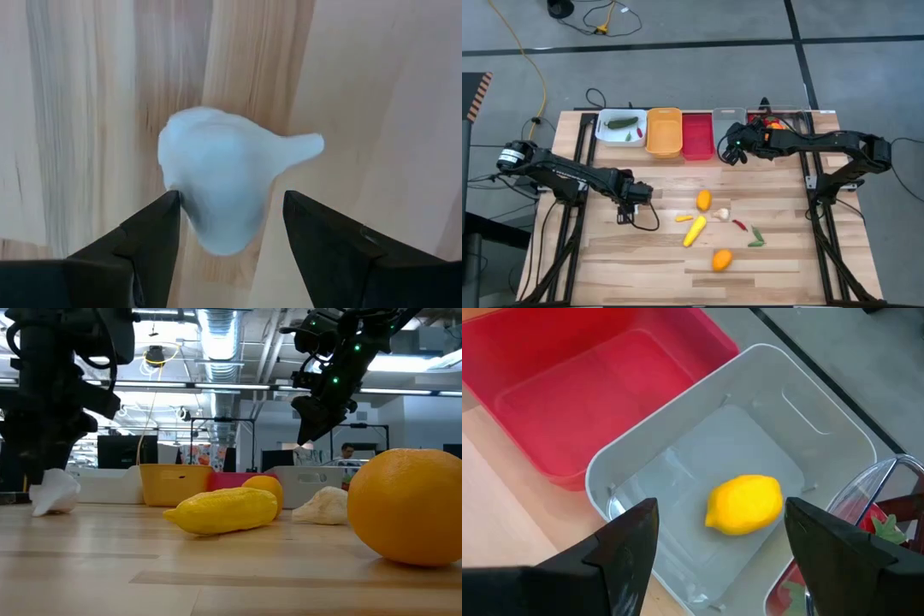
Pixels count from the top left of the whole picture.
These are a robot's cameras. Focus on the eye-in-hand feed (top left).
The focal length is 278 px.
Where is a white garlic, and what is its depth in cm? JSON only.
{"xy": [224, 188], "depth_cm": 10.9}
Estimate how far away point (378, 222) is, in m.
0.15
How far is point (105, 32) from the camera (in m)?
0.13
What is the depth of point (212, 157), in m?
0.11
